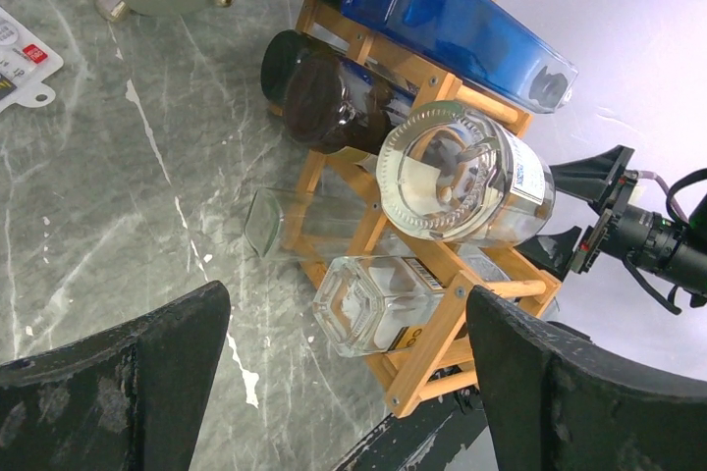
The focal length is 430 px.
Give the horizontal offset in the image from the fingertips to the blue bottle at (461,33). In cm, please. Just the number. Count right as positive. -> 8.2
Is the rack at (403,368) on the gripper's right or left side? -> right
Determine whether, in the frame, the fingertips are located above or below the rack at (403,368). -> above
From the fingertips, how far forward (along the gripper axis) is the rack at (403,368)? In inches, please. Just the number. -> 1.8
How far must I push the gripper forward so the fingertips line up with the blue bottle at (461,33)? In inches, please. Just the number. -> 10.2
